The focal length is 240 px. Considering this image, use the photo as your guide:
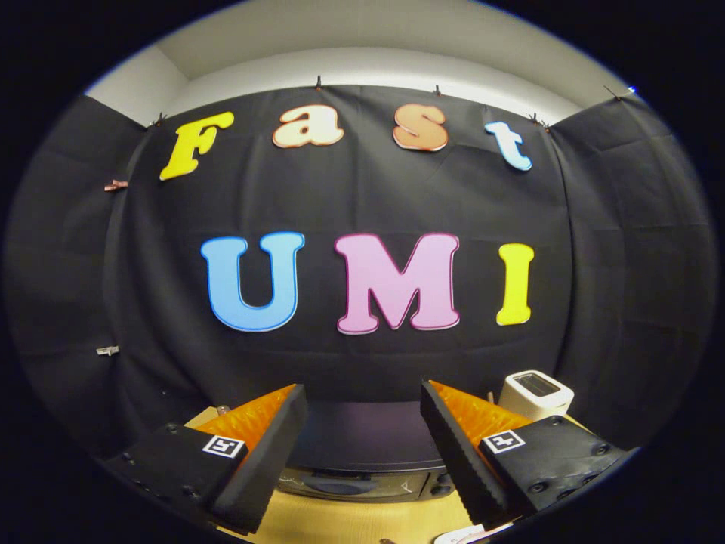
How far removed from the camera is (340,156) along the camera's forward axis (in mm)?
665

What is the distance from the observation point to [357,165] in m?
0.667

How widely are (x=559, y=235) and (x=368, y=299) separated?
2.654 ft

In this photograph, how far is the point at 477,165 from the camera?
698 mm

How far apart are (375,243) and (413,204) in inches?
6.99

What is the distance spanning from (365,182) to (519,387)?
2.622ft

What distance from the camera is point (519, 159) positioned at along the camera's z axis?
71.8cm

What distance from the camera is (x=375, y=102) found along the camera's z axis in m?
0.676

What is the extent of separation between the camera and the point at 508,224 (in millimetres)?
697

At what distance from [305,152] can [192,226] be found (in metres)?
0.448

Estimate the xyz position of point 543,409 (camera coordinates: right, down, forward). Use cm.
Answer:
(40.7, 35.4, 33.4)

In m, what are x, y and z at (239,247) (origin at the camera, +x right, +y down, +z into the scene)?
(-0.354, -0.082, 0.636)

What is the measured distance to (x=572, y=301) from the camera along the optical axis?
70.5 centimetres

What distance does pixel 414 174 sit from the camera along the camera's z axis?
68.0cm
